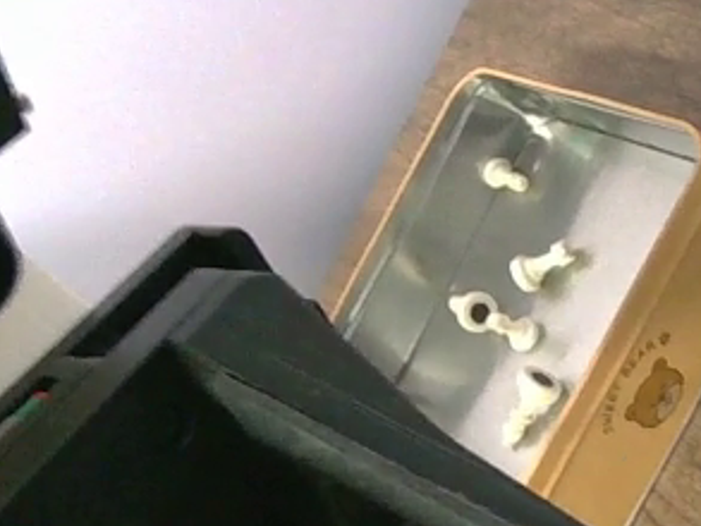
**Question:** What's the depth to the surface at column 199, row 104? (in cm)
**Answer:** 63.9 cm.

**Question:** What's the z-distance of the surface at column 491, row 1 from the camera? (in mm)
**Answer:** 584 mm.

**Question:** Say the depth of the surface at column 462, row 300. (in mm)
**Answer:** 445 mm.

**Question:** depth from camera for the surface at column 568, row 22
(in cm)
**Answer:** 50.4 cm.

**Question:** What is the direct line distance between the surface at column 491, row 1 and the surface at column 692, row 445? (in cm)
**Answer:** 34.7 cm.

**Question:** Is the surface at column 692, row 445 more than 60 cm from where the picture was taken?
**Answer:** Nope.

